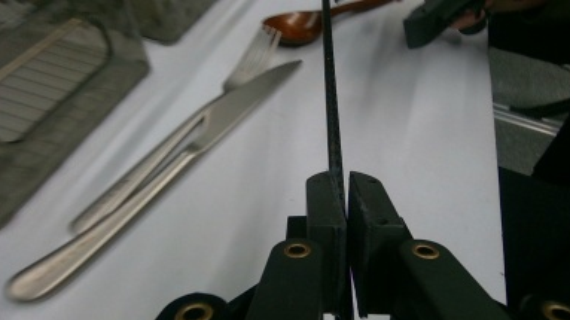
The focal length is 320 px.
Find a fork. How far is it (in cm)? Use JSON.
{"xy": [253, 61], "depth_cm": 25.8}
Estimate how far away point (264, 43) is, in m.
0.271
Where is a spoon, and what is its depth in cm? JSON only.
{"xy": [298, 24], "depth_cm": 27.6}
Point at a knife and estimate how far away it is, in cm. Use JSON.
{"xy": [37, 280], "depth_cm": 15.2}
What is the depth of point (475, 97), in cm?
27.2
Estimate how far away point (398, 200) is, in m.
0.206
